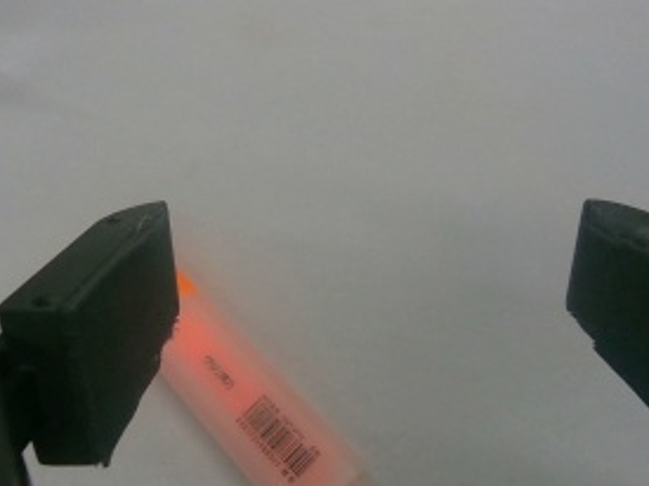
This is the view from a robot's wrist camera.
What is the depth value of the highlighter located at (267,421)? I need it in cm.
Roughly 14.0 cm.

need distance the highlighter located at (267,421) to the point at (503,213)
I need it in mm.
Roughly 119 mm.

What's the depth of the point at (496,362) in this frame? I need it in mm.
Roughly 164 mm.

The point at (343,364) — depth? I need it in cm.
Roughly 16.4 cm.

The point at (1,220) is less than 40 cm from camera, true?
Yes.

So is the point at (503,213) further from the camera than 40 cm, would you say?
No.

